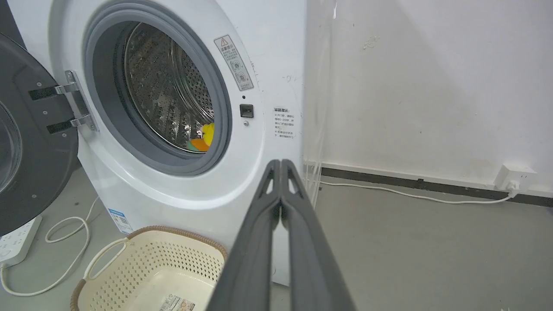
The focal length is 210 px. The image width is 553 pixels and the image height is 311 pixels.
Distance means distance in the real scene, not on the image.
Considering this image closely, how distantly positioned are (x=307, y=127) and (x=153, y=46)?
437 mm

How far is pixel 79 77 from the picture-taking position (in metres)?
0.435

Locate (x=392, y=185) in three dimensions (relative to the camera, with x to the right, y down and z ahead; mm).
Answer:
(490, 133, 872)

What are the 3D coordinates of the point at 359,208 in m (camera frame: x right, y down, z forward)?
(0.316, 0.207, 0.788)

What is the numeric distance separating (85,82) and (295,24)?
471 mm

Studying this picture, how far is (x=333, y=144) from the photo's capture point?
0.882 metres

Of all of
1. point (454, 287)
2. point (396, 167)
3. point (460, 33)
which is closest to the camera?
point (454, 287)

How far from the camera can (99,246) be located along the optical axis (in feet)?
2.262

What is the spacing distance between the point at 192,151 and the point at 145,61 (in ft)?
0.809

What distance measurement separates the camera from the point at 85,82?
0.436 metres

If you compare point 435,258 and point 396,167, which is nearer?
point 435,258

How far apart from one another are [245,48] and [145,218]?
22.04 inches

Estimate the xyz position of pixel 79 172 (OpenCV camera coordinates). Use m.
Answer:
(-1.040, 0.102, 1.080)

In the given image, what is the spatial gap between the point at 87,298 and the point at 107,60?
507mm

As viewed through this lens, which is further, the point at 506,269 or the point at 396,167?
the point at 396,167

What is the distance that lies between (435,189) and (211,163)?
34.21 inches

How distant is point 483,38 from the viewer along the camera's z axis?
1.903 feet

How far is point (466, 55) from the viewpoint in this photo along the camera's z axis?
0.614 metres

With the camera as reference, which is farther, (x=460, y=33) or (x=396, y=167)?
(x=396, y=167)

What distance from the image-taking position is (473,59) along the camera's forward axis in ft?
2.006

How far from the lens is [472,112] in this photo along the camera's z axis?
0.675 meters

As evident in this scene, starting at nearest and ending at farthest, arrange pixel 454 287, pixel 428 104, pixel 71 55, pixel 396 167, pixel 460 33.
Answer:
pixel 71 55 < pixel 454 287 < pixel 460 33 < pixel 428 104 < pixel 396 167

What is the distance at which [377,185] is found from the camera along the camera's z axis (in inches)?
34.74
